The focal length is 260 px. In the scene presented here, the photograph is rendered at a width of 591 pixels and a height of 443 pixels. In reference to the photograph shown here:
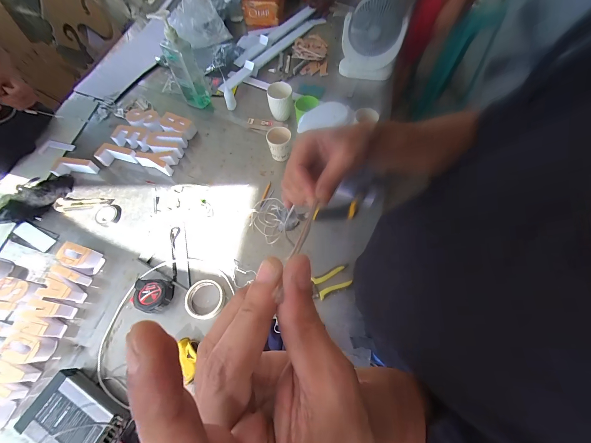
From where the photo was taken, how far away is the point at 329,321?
1.992 ft

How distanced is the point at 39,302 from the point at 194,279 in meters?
0.363

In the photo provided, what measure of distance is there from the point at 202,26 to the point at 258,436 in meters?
1.618

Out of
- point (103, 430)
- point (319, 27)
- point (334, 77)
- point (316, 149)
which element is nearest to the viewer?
point (316, 149)

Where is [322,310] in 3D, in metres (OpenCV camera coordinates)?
(0.065, 0.215, 0.618)

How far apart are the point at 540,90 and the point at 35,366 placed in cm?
101.2

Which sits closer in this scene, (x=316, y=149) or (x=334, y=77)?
(x=316, y=149)

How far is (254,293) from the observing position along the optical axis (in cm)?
11.4

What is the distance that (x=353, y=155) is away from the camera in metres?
0.269

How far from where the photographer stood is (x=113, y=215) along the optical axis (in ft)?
2.489

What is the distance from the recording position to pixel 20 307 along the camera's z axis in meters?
0.624

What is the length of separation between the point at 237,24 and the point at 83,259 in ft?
4.750

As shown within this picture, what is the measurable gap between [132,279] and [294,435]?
0.715 meters

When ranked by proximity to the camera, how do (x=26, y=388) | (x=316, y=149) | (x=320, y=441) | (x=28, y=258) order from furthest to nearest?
(x=28, y=258), (x=26, y=388), (x=316, y=149), (x=320, y=441)

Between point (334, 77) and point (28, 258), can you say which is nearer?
point (28, 258)

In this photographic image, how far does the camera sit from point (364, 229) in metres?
0.700

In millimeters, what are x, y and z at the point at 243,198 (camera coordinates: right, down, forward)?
(-159, -71, 779)

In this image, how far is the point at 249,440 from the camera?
0.099 m

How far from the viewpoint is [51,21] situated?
5.766ft

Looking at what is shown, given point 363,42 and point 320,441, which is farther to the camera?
point 363,42

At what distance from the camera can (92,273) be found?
69.4 cm

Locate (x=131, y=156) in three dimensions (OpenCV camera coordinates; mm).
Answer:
(-555, -220, 865)

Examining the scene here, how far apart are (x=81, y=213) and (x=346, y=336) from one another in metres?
0.838
